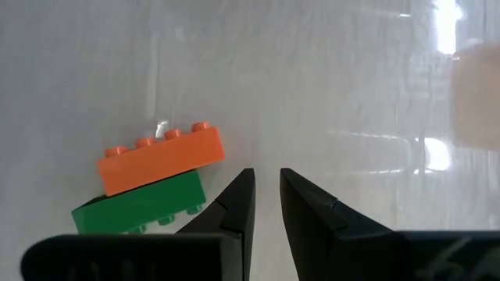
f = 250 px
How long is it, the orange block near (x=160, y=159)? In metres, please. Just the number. 0.066
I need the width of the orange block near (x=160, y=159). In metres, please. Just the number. 0.022
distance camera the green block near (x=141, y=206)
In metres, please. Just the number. 0.133
